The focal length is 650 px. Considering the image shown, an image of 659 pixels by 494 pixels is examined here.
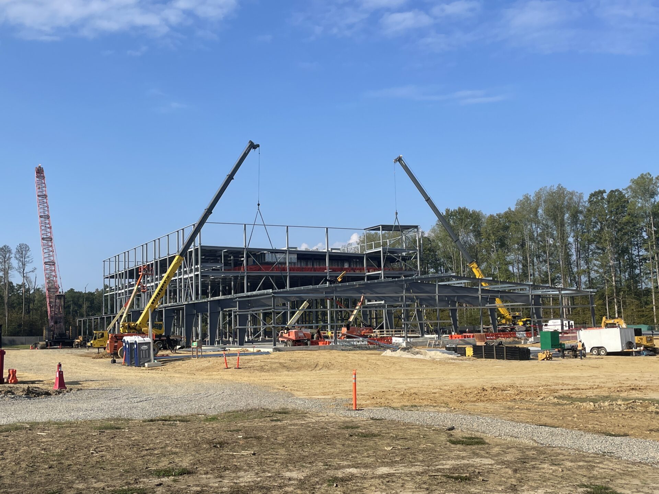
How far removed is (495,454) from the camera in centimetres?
1146

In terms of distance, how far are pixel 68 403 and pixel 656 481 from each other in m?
17.1

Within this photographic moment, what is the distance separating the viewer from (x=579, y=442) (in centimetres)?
1257

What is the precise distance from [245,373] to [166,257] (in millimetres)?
45203

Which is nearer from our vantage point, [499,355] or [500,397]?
[500,397]

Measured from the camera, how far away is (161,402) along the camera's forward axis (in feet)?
65.7

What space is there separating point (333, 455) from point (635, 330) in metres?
42.0

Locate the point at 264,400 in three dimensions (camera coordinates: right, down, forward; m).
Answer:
(-2.07, 4.91, 20.69)

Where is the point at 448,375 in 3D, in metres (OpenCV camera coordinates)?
(5.75, 6.22, 31.36)

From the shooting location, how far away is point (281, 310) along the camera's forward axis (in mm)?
52688

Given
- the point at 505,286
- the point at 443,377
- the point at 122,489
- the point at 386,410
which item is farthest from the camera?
the point at 505,286

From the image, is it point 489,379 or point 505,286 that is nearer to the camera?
point 489,379

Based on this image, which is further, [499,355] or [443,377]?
[499,355]

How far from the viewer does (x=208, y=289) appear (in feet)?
254

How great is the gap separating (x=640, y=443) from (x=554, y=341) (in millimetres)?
33263

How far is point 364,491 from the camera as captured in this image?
29.6ft

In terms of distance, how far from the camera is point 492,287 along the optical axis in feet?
216

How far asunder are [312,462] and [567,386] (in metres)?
17.0

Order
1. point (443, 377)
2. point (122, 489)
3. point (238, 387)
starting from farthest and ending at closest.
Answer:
1. point (443, 377)
2. point (238, 387)
3. point (122, 489)

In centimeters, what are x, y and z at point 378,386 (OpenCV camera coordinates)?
(193, 551, 2547)

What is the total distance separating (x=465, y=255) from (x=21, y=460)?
6734 cm

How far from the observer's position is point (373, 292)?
179 ft

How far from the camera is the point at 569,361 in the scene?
39875mm
